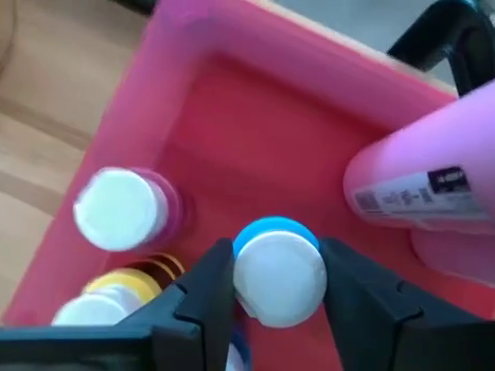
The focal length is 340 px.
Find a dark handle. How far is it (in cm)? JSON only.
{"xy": [455, 32], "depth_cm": 19.5}
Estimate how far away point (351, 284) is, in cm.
7.6
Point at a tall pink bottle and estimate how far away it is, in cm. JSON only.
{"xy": [473, 173], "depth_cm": 9.5}
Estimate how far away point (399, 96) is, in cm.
17.0
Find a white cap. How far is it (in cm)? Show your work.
Position in the image: (280, 271)
Endpoints: (279, 231), (279, 327)
Span in pixels = 327 − 231 = 96 px
Physical span ≈ 2.6 cm
Distance from the camera = focal length × physical span ÷ span in pixels = 340 × 2.6 ÷ 96 = 9.2 cm
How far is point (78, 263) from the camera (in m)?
0.162
